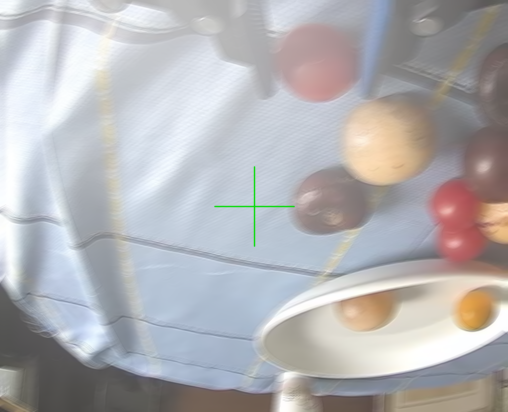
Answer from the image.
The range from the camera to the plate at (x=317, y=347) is 34.5 cm.
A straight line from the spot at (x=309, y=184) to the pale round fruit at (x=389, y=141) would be 5.2 cm long.
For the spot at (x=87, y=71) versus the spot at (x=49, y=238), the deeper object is the spot at (x=49, y=238).
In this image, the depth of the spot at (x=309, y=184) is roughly 16.8 cm.
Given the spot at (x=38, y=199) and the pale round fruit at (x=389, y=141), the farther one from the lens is the spot at (x=38, y=199).
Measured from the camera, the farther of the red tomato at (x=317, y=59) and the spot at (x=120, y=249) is the spot at (x=120, y=249).
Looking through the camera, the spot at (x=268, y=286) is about 27.1 cm away.
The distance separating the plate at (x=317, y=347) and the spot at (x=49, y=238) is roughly 29.2 cm.
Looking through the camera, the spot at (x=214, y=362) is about 46.5 cm away.
